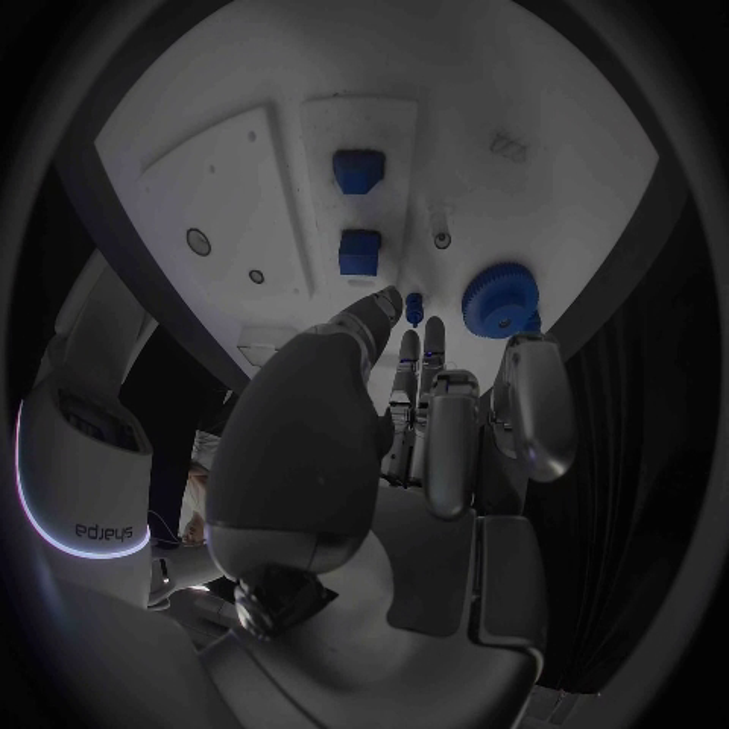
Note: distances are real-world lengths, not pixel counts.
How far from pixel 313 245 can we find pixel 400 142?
7.7 centimetres

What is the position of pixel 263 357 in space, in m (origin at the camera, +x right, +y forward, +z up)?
(-0.118, 0.219, 0.008)

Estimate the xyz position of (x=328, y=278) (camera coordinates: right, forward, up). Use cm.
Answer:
(-2.7, 13.9, 4.9)

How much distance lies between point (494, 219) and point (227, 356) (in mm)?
343

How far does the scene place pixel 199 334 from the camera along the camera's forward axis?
0.756 ft

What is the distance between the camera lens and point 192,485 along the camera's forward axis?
100.8 centimetres

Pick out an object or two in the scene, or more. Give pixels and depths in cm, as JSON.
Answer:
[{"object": "round blue knob", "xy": [501, 298], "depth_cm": 12.5}, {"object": "small dark-blue peg", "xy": [413, 309], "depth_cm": 15.0}]

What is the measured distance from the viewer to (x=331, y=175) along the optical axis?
0.085 metres

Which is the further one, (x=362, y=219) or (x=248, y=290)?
(x=248, y=290)

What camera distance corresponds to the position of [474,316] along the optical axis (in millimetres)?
147

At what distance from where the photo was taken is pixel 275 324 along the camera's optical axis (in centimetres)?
19.9

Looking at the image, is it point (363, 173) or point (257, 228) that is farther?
point (257, 228)

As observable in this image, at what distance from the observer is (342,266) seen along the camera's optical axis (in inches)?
4.30

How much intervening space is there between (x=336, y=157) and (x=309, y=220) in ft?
0.141

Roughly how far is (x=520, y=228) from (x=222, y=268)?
21.1 centimetres

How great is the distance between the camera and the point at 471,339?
0.190 metres

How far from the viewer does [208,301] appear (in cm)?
16.4
